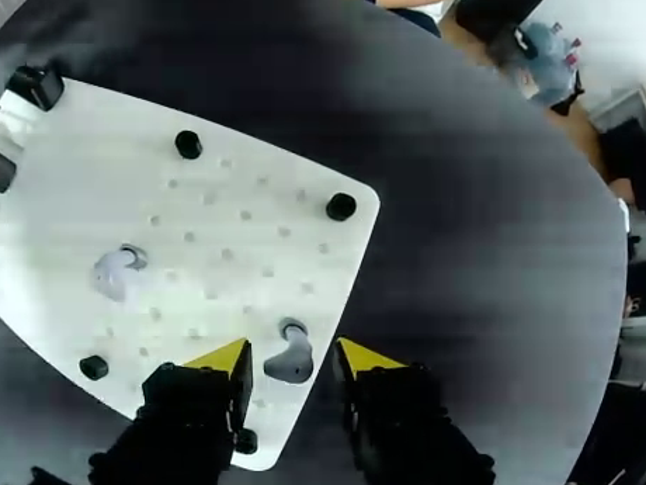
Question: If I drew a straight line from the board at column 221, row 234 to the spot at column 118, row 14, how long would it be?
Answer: 22.0 centimetres

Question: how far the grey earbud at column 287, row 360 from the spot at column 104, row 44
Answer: 24.6 centimetres

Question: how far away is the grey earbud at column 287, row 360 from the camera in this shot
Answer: 9.9 centimetres

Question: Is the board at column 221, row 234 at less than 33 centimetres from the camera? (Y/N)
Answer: Y

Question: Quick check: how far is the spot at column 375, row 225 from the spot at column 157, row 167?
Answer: 11.7 centimetres

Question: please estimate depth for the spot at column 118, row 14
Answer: 14.6 centimetres

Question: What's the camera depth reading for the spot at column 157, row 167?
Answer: 13.0 centimetres

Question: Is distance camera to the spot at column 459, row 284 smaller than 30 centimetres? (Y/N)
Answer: Y

